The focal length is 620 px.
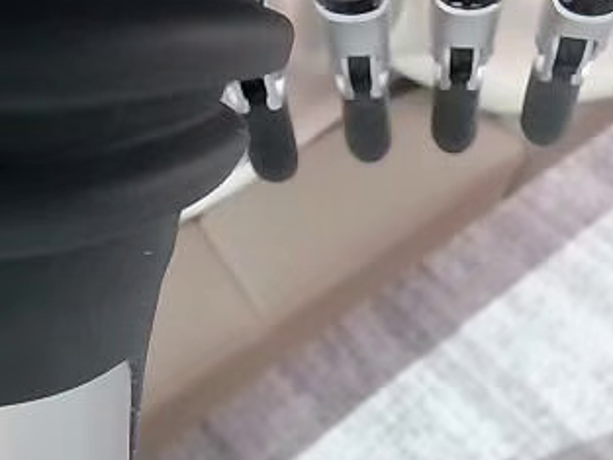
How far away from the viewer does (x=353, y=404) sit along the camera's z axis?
0.567 m

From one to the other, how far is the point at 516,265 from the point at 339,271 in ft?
1.025

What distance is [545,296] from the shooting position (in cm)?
61.1

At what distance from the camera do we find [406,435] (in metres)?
0.552

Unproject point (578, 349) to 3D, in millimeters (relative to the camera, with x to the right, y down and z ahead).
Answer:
(274, 121, 583)

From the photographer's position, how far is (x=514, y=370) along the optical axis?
574 millimetres

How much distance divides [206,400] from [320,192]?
175 mm

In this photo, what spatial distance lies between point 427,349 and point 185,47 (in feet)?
1.845

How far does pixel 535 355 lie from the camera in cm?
58.1

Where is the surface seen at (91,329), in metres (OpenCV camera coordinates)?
(-0.020, 0.009, 0.061)

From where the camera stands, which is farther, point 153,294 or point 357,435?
point 357,435

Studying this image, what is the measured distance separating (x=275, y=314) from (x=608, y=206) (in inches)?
18.33

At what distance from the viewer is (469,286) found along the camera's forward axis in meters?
0.618

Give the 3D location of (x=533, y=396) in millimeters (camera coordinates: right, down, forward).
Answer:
(220, 162, 563)

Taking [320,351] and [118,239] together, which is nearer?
[118,239]

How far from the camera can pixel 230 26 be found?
64 millimetres

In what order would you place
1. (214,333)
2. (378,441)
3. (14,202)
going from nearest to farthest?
(14,202) → (214,333) → (378,441)

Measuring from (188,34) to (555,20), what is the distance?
0.352 ft

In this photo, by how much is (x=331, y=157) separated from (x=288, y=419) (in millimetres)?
281

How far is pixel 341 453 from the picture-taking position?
1.795 ft

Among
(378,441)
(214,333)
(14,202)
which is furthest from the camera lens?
(378,441)

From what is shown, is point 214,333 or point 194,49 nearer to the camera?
point 194,49

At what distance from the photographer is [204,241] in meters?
0.362
